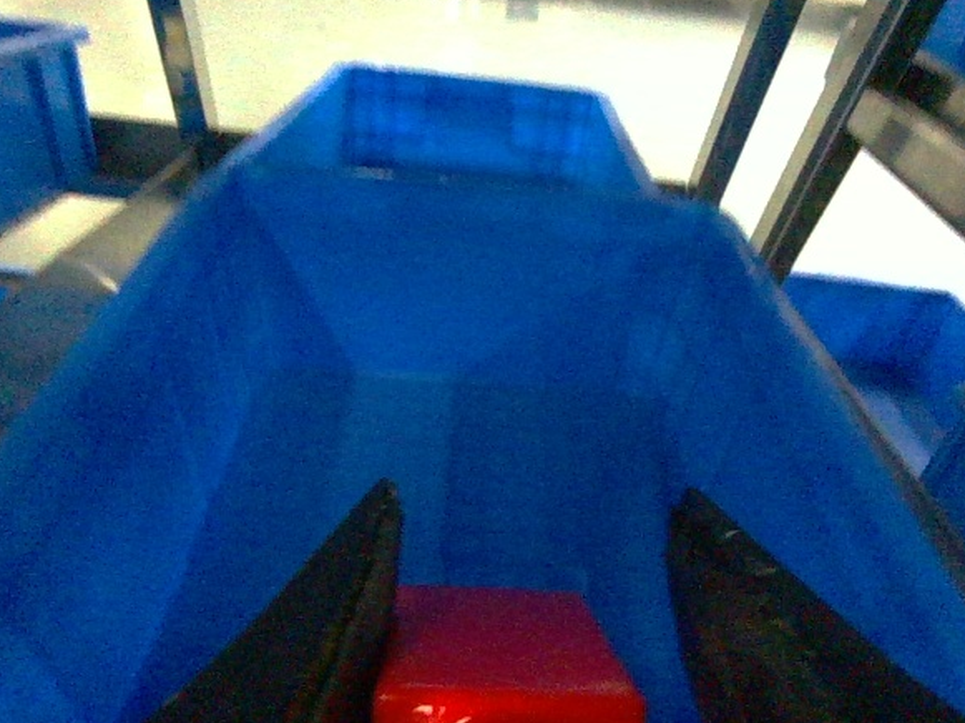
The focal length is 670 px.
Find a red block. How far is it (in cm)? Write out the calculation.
Location: (509, 675)
Edge pixels: (386, 667), (622, 667)
Span in the image = 622 - 386 = 236 px
True span ~ 2.9 cm
Distance from the camera = focal length * true span / span in the image = 670 * 2.9 / 236 = 8.2 cm
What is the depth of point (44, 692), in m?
0.237
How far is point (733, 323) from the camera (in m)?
0.368
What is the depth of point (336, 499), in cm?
42.3
